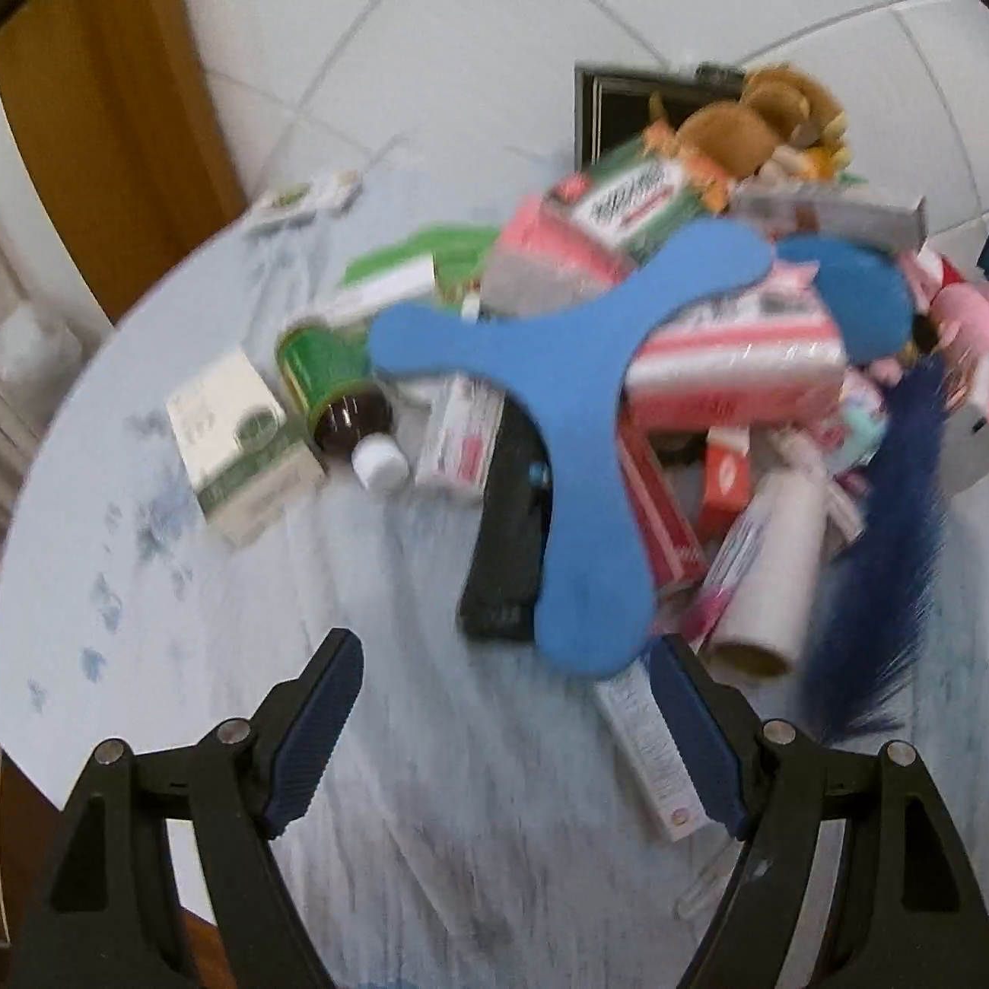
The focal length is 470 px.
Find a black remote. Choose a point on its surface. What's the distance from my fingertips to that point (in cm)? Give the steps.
Where the fingertips would meet: at (500, 635), depth ≈ 13.1 cm
Black remote: at (508, 533), depth ≈ 22.1 cm
Ahead = object depth - fingertip depth = 22.1 - 13.1 = 9.0 cm
Right of the fingertips ≈ 0.4 cm
Down from the fingertips ≈ -2.5 cm
Straight-line distance = √(ahead² + right² + down²) = √(9.0² + 0.4² + (-2.5)²) = 9.3 cm
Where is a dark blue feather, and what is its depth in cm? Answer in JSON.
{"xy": [877, 564], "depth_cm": 20.4}
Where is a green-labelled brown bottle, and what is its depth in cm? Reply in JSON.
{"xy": [345, 396], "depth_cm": 25.5}
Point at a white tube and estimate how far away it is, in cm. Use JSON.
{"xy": [763, 579], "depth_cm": 18.5}
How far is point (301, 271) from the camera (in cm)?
40.2
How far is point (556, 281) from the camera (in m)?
0.248
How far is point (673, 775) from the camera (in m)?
0.165
